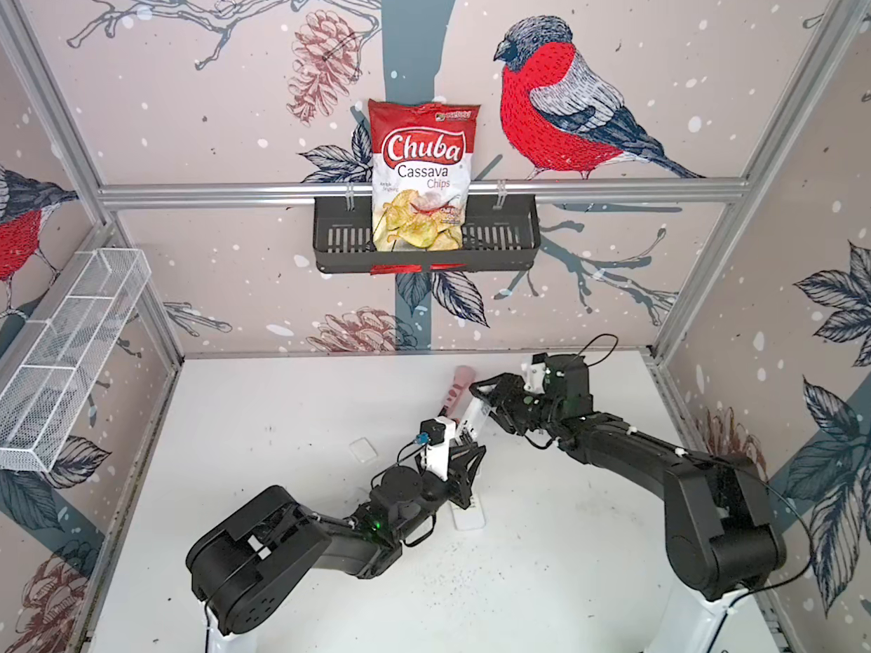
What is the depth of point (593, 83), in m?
0.845
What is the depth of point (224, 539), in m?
0.521
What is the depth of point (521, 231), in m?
0.963
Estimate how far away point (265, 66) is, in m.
0.818
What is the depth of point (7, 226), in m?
0.770
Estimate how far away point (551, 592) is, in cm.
89.5
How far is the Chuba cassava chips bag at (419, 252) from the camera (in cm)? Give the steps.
Endpoints: (375, 252), (463, 252)
True size ≈ 15.8 cm
Apparent size = 463 − 375 = 88 px
Focal length ≈ 510 px
Depth = focal length × true size ÷ apparent size = 510 × 15.8 ÷ 88 = 91.6 cm
